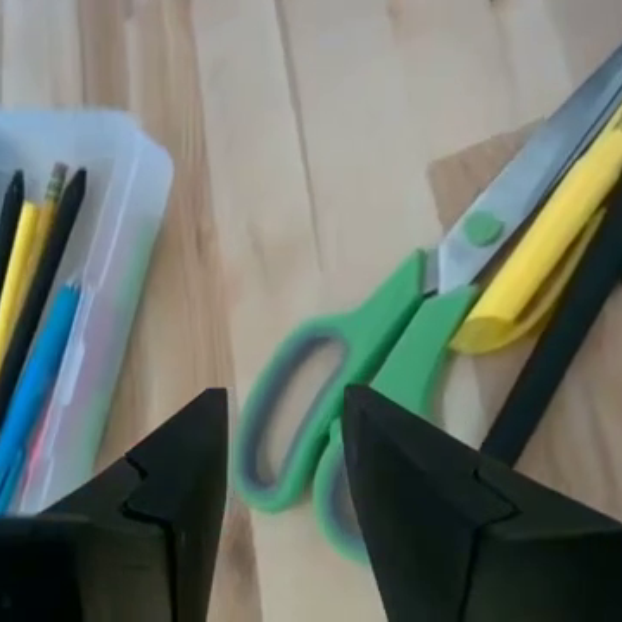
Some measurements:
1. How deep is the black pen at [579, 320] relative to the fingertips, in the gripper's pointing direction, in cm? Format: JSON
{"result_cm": 4}
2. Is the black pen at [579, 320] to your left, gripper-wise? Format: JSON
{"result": false}
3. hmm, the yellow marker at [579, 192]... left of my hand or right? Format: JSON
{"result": "right"}
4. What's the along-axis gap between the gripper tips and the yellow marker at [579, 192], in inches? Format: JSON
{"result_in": 2}
